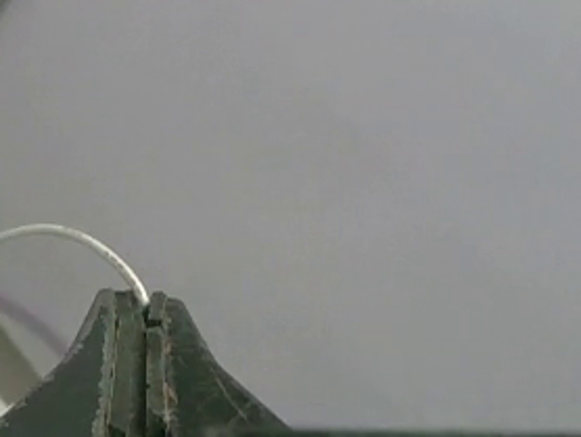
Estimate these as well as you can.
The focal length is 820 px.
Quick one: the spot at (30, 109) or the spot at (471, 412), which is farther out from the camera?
When the spot at (471, 412) and the spot at (30, 109) are compared by camera distance, the farther is the spot at (30, 109).
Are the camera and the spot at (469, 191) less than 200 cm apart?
Yes.
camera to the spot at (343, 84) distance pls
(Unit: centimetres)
The picture puts the spot at (343, 84) at a depth of 88 cm.
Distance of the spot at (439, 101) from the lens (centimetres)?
The scene depth at the spot at (439, 101) is 85 cm.
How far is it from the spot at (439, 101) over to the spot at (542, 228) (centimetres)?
A straight line from the spot at (439, 101) to the spot at (542, 228) would be 16 cm long.
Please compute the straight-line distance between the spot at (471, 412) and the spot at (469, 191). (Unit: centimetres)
The distance from the spot at (471, 412) to the spot at (469, 191) is 23 cm.
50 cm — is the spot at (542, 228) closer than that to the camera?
No.
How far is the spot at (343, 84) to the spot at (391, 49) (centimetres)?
The real-world distance between the spot at (343, 84) and the spot at (391, 49) is approximately 6 cm.
